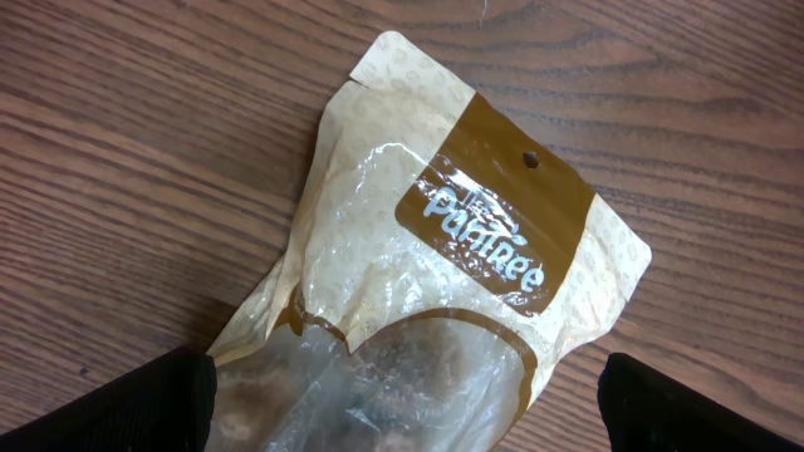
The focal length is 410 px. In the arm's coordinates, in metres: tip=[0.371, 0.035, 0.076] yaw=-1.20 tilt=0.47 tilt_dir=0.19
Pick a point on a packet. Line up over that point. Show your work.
Packet: pixel (461, 265)
Going straight down, the gripper lands at: (387, 320)
Offset right in the picture ≈ 0.027 m
Offset up in the picture ≈ 0.020 m
Picture right, in the arm's axes = (cos(yaw), sin(yaw)) = (cos(-1.20), sin(-1.20)) = (0.362, -0.932)
Picture up, in the arm's axes = (-sin(yaw), cos(yaw)) = (0.932, 0.362)
Move = offset right × picture right + offset up × picture up = 0.027 × (0.362, -0.932) + 0.020 × (0.932, 0.362) = (0.028, -0.018) m
Target = tip + move = (0.371, 0.035) + (0.028, -0.018) = (0.399, 0.017) m
Distance to move = √(0.028² + (-0.018)²) = 0.033 m
Lined up before moving (within 0.02 m)? 0.033 ≥ 0.02, so no
